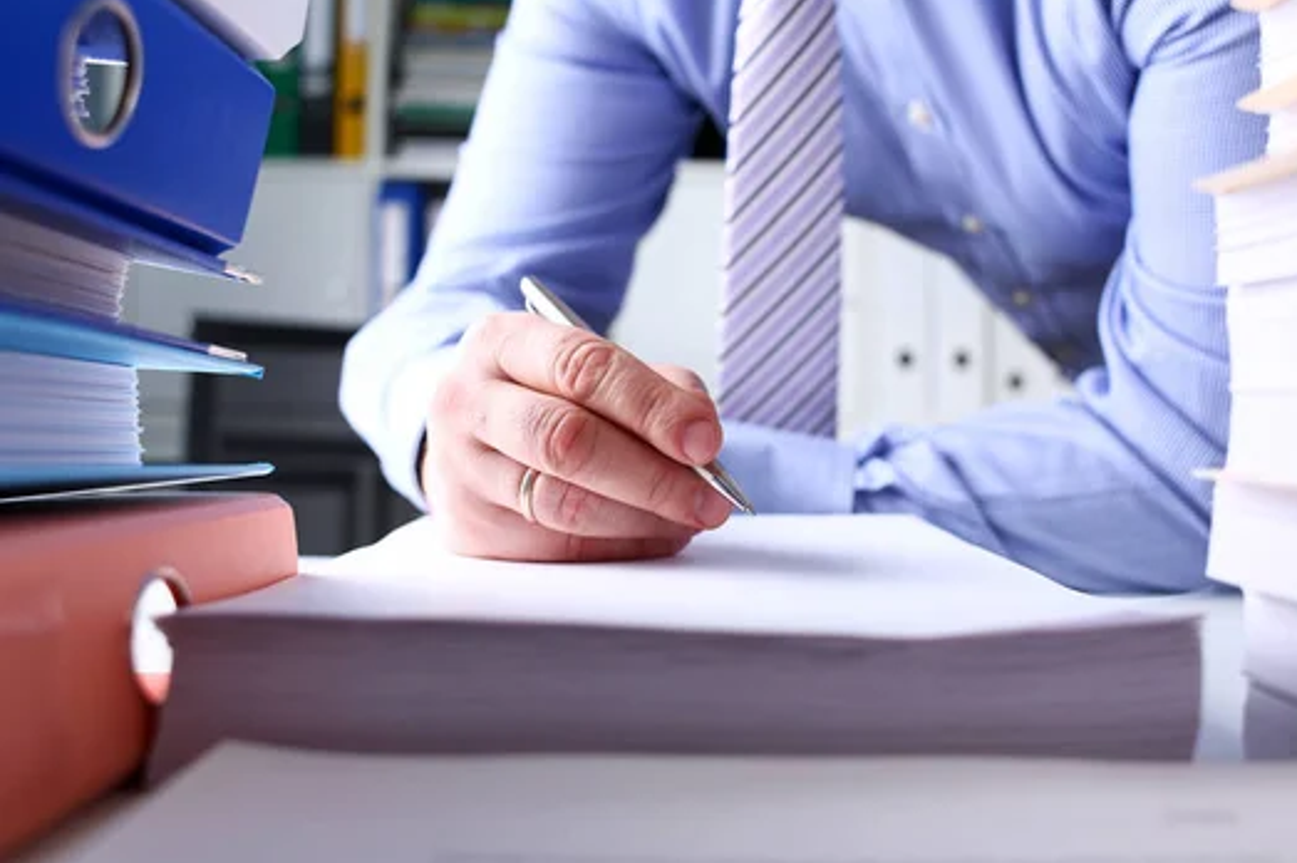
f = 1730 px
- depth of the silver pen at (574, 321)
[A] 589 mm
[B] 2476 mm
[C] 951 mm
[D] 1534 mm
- A
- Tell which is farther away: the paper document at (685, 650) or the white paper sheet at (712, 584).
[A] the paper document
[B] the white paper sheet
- B
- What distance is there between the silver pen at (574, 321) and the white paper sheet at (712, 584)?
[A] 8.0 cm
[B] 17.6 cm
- B
